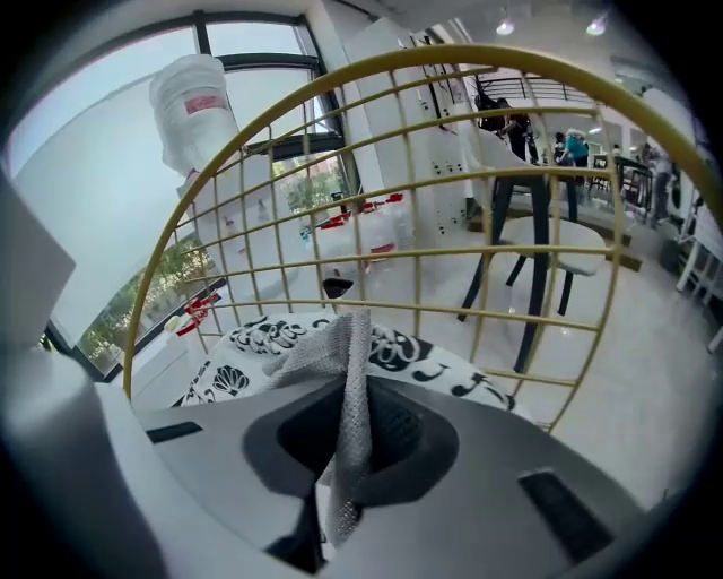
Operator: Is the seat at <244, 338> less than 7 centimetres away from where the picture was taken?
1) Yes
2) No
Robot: 2) No
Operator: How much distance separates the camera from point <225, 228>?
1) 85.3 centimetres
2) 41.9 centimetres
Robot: 2) 41.9 centimetres
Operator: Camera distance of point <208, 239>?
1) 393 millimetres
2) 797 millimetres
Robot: 1) 393 millimetres
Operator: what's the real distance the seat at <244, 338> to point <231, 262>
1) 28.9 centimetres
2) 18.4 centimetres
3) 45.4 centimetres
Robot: 3) 45.4 centimetres
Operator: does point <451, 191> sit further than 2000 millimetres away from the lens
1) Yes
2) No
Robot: 2) No
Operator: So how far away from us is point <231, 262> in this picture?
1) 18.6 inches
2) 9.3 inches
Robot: 1) 18.6 inches
